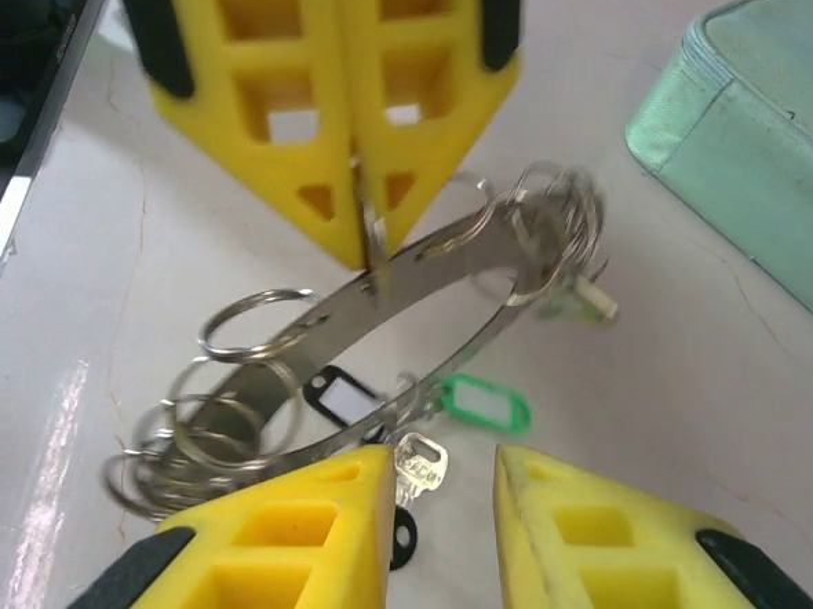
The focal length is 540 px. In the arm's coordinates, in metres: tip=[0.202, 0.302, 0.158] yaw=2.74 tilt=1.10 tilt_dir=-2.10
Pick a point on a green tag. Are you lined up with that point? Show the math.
Green tag: at (482, 404)
Where the gripper would land if lowered vertically: (351, 572)
Offset right in the picture ≈ 0.055 m
Offset up in the picture ≈ 0.075 m
Picture right, in the arm's axes = (cos(yaw), sin(yaw)) = (cos(2.74), sin(2.74)) = (-0.920, 0.391)
Picture up, in the arm's axes = (-sin(yaw), cos(yaw)) = (-0.391, -0.920)
Move = offset right · picture right + offset up · picture up = 0.055 · (-0.920, 0.391) + 0.075 · (-0.391, -0.920) = (-0.080, -0.047) m
Goal = tip + move = (0.202, 0.302) + (-0.080, -0.047) = (0.122, 0.255) m
Length of the move = √((-0.080)² + (-0.047)²) = 0.093 m
Lined up (within 0.02 m)? 0.093 ≥ 0.02, so no
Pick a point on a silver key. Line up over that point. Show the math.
Silver key: at (423, 466)
Where the gripper would land if lowered vertically: (351, 572)
Offset right in the picture ≈ 0.027 m
Offset up in the picture ≈ 0.043 m
Picture right, in the arm's axes = (cos(yaw), sin(yaw)) = (cos(2.74), sin(2.74)) = (-0.920, 0.391)
Picture up, in the arm's axes = (-sin(yaw), cos(yaw)) = (-0.391, -0.920)
Move = offset right · picture right + offset up · picture up = 0.027 · (-0.920, 0.391) + 0.043 · (-0.391, -0.920) = (-0.042, -0.029) m
Goal = tip + move = (0.202, 0.302) + (-0.042, -0.029) = (0.160, 0.273) m
Length of the move = √((-0.042)² + (-0.029)²) = 0.051 m
Lined up to begin with (within 0.02 m)? 0.051 ≥ 0.02, so no
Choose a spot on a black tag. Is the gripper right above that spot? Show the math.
Black tag: at (341, 394)
Where the gripper would land if lowered vertically: (351, 572)
Offset right in the picture ≈ -0.012 m
Offset up in the picture ≈ 0.072 m
Picture right, in the arm's axes = (cos(yaw), sin(yaw)) = (cos(2.74), sin(2.74)) = (-0.920, 0.391)
Picture up, in the arm's axes = (-sin(yaw), cos(yaw)) = (-0.391, -0.920)
Move = offset right · picture right + offset up · picture up = -0.012 · (-0.920, 0.391) + 0.072 · (-0.391, -0.920) = (-0.017, -0.071) m
Goal = tip + move = (0.202, 0.302) + (-0.017, -0.071) = (0.185, 0.231) m
Length of the move = √((-0.017)² + (-0.071)²) = 0.073 m
Lined up (within 0.02 m)? 0.073 ≥ 0.02, so no
